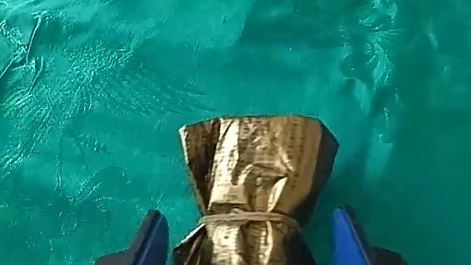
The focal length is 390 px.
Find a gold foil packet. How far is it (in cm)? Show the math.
Position in the image: (254, 234)
Edges: (180, 245), (311, 255)
Span in pixels = √((311 − 180)² + (255 − 245)²) = 131 px
True span ≈ 3.9 cm
Depth = focal length × true span / span in pixels = 390 × 3.9 / 131 = 11.6 cm
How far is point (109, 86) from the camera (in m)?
0.167
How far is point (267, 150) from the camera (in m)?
0.121
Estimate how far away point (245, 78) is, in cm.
16.4
